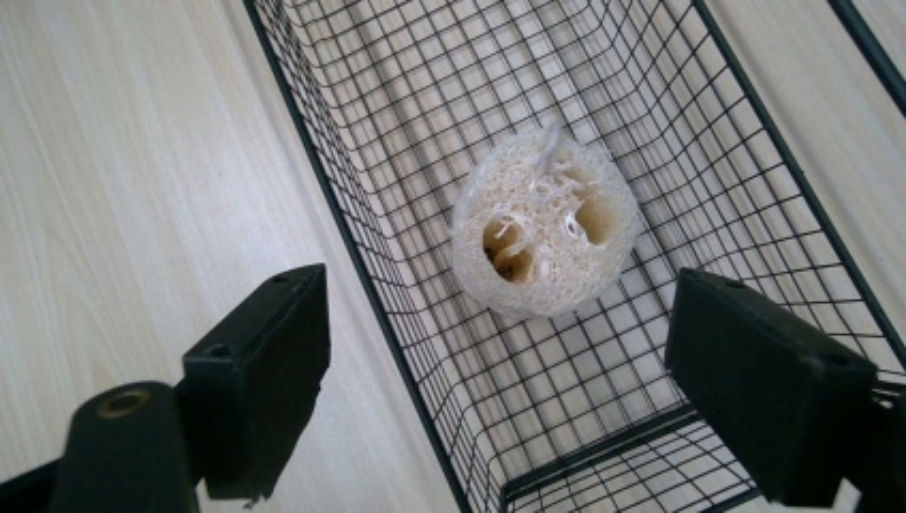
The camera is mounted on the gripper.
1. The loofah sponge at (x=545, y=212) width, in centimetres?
It's about 5.9 centimetres across.
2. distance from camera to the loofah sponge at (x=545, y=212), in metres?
That's 0.154 metres.
